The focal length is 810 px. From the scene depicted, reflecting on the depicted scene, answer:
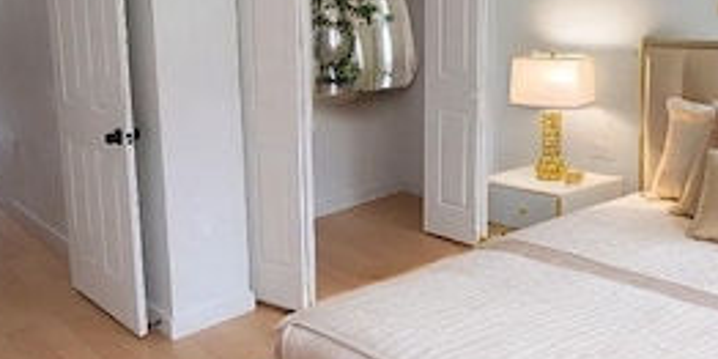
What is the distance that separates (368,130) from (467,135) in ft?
3.64

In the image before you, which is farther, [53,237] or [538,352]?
[53,237]

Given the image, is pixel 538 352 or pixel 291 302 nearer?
pixel 538 352

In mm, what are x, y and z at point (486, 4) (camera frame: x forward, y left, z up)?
(4257, -672, 935)

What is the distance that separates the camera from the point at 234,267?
3.75 meters

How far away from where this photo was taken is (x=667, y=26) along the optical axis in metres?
3.81

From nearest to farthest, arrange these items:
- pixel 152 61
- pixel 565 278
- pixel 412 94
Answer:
1. pixel 565 278
2. pixel 152 61
3. pixel 412 94

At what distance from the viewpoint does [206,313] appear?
367 cm

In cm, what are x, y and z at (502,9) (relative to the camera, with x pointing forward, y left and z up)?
(454, -81, 96)

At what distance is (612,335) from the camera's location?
218cm

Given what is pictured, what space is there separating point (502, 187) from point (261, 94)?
52.3 inches

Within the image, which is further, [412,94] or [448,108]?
[412,94]

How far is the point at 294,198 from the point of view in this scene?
11.8 ft

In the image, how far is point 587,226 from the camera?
10.4 ft

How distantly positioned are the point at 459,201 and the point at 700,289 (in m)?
2.17

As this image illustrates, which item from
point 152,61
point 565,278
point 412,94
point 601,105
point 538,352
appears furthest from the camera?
point 412,94

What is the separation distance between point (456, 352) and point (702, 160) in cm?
176

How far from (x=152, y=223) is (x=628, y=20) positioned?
2461 mm

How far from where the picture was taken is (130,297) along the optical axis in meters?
3.55

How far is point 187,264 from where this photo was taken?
3.56 m

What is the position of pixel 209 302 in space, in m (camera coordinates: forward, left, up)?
(3.67, 0.67, -0.54)

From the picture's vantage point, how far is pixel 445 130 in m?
4.59

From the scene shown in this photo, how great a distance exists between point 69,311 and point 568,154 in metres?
2.64
